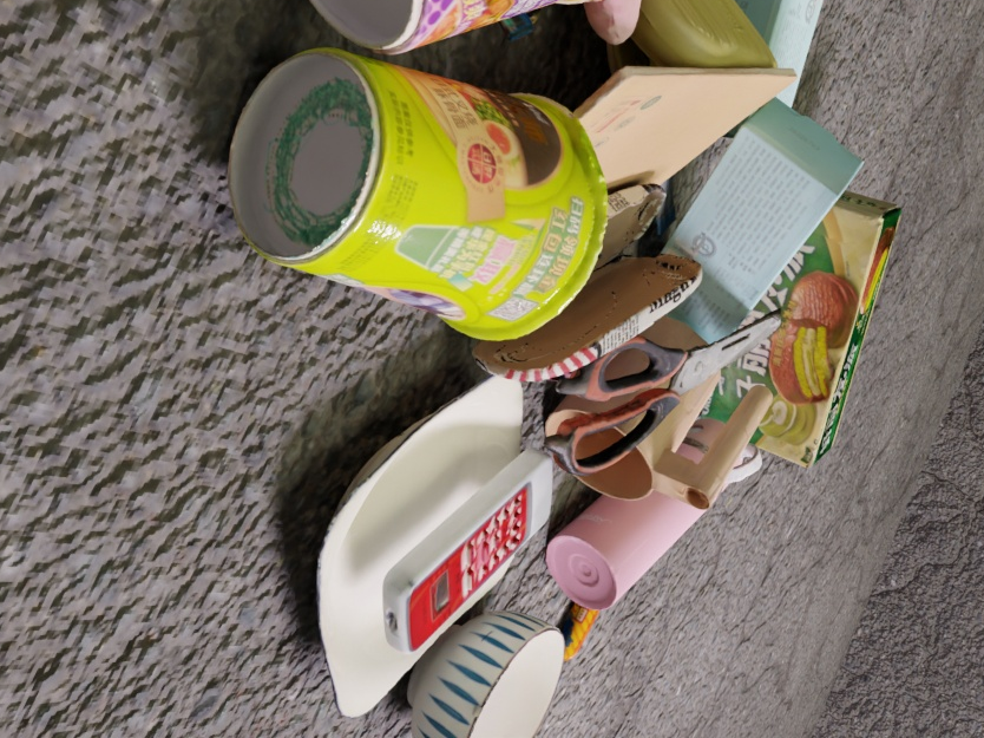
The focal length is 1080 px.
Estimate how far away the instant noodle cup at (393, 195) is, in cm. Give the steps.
Edge pixels: (238, 119), (599, 255)
True size ~ 15.5 cm
Size in pixels = sqrt((599 - 238)**2 + (255 - 119)**2) = 386 px
Distance = focal length * true size / size in pixels = 1080 * 15.5 / 386 = 43.4 cm
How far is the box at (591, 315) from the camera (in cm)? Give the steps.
Edge pixels: (499, 375), (688, 259)
True size ~ 12.5 cm
Size in pixels = sqrt((688 - 499)**2 + (375 - 259)**2) = 222 px
Distance = focal length * true size / size in pixels = 1080 * 12.5 / 222 = 60.8 cm
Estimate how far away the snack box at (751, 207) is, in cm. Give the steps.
Edge pixels: (818, 124), (671, 318)
True size ~ 16.2 cm
Size in pixels = sqrt((818 - 671)**2 + (318 - 124)**2) = 243 px
Distance = focal length * true size / size in pixels = 1080 * 16.2 / 243 = 72.0 cm
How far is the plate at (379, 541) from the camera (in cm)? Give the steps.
Edge pixels: (506, 379), (342, 713)
True size ~ 20.3 cm
Size in pixels = sqrt((506 - 342)**2 + (713 - 379)**2) = 372 px
Distance = focal length * true size / size in pixels = 1080 * 20.3 / 372 = 58.9 cm
